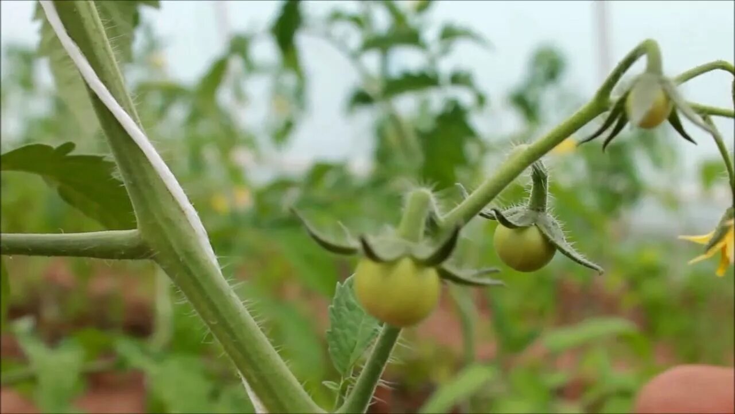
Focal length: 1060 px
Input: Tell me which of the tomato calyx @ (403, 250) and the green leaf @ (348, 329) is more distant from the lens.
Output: The green leaf.
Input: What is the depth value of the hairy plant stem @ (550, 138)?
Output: 160 millimeters.
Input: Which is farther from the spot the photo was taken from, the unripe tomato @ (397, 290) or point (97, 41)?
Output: Point (97, 41).
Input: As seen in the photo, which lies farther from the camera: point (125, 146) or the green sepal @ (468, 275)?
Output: Point (125, 146).
